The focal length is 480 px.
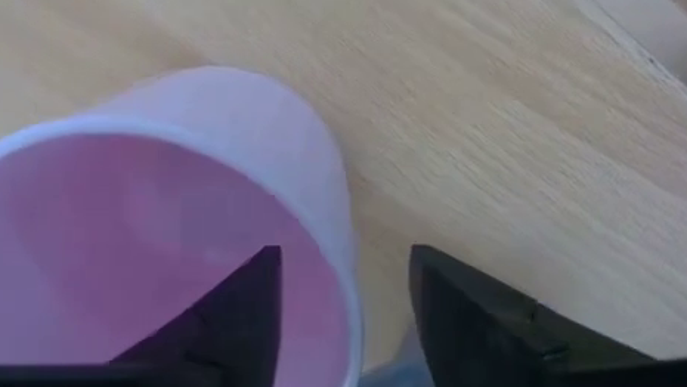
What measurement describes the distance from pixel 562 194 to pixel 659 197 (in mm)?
33

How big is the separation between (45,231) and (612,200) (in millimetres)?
182

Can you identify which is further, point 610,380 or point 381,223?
point 381,223

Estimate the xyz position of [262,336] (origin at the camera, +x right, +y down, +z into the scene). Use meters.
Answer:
(-0.013, 0.023, 0.077)

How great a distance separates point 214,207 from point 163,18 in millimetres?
66

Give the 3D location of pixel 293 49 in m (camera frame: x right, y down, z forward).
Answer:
(-0.017, -0.048, 0.159)

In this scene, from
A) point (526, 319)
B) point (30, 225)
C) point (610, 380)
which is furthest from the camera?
point (30, 225)

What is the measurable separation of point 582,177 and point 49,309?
0.564 ft

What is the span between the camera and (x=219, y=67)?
16.0 cm

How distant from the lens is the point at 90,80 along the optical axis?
0.163 m

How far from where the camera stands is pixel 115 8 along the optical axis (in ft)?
0.503

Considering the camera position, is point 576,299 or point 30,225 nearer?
point 30,225

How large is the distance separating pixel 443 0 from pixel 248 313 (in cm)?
12.3

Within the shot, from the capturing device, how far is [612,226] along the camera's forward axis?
183mm

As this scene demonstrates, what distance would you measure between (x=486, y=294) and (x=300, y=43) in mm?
108

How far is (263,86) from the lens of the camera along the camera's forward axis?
14.9cm

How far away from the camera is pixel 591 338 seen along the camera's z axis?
69 millimetres

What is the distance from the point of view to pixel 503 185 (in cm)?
17.7

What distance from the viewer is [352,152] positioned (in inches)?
6.79

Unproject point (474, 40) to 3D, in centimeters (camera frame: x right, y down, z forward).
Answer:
(4.2, -5.0, 15.8)

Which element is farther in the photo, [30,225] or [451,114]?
[451,114]

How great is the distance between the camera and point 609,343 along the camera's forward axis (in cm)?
6.7

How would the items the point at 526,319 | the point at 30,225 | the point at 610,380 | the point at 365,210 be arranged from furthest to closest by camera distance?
the point at 365,210 → the point at 30,225 → the point at 526,319 → the point at 610,380
